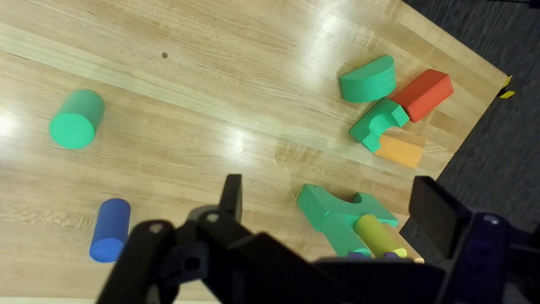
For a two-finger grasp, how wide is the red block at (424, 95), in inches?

2.1 inches

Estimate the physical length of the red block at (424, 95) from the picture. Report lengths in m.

0.078 meters

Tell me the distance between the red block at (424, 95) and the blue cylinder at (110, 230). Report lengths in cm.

45.5 centimeters

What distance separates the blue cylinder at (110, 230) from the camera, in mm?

362 millimeters

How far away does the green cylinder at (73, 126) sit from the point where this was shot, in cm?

28.5 centimeters

